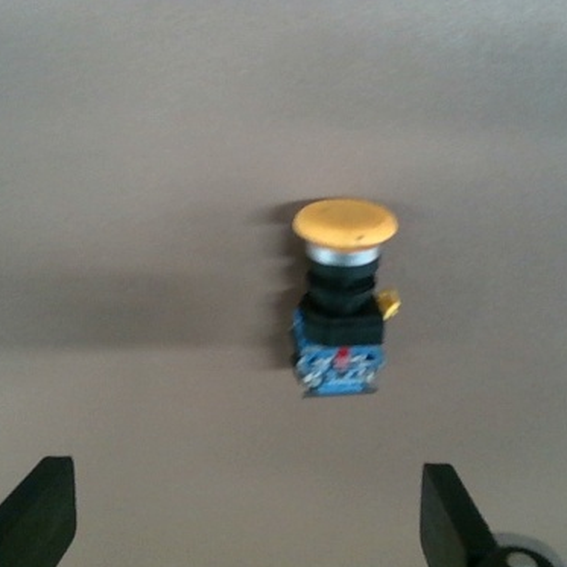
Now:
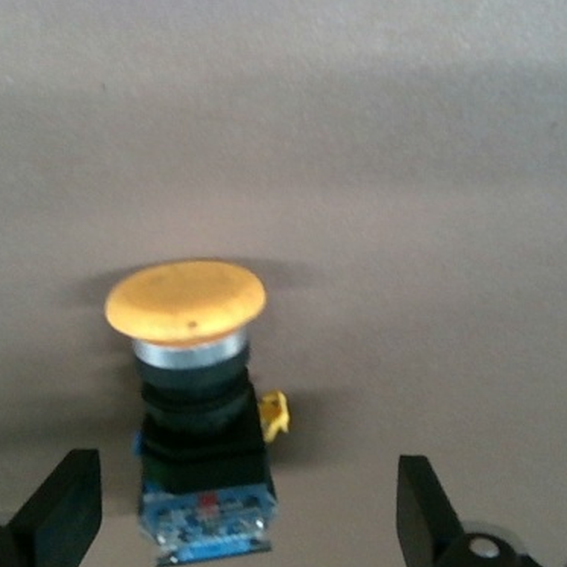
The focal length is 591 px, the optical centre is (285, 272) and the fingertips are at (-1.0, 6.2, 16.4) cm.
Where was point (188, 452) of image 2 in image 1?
[334, 321]
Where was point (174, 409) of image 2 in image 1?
[327, 292]
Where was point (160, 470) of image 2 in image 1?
[314, 331]
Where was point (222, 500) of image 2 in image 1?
[352, 355]
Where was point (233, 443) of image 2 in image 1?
[364, 317]
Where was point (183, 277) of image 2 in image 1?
[339, 208]
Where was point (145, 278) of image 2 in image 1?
[317, 207]
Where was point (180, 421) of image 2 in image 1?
[330, 301]
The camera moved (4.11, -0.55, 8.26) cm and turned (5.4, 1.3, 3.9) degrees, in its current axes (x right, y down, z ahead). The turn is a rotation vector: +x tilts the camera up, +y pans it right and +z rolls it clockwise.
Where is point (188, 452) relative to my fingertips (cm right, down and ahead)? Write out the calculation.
Same point in image 1: (334, 321)
Lens distortion: small
Without the rotation = (334, 321) rotated by (-5.4, -1.3, -3.9) degrees = (326, 374)
Disparity in x = 326 - 188 = 138 px
Pixels from centre = 326 - 285 = 41 px
Depth = (focal length · move right - pixels from centre · move ahead) / disparity = (591 · 4.11 - 41 · 8.26) / 138 = (2429.01 - 338.66) / 138 = 2090.35 / 138 = 15.1 cm
Right of the camera = (x - centre x) · depth / focal length = (188 - 285) · 15.1 / 591 = -2.5 cm
Down from the camera = (y - centre y) · depth / focal length = (452 - 272) · 15.1 / 591 = 4.6 cm
Offset = (right, down, depth) - fingertips = (-2.5, 4.6, 15.1) - (-1.0, 6.2, 16.4) = (-1.5, -1.6, -1.3) cm
Is that point where the fingertips would close? maybe
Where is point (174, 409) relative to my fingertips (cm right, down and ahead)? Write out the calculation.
Same point in image 1: (327, 292)
Lens distortion: small
Without the rotation = (327, 292) rotated by (-5.4, -1.3, -3.9) degrees = (317, 346)
Disparity in x = 317 - 174 = 143 px
Pixels from centre = 317 - 285 = 32 px
Depth = (focal length · move right - pixels from centre · move ahead) / disparity = (591 · 4.11 - 32 · 8.26) / 143 = (2429.01 - 264.32) / 143 = 2164.69 / 143 = 15.1 cm
Right of the camera = (x - centre x) · depth / focal length = (174 - 285) · 15.1 / 591 = -2.8 cm
Down from the camera = (y - centre y) · depth / focal length = (409 - 272) · 15.1 / 591 = 3.5 cm
Offset = (right, down, depth) - fingertips = (-2.8, 3.5, 15.1) - (-1.0, 6.2, 16.4) = (-1.8, -2.7, -1.3) cm
Is that point where the fingertips would close? no
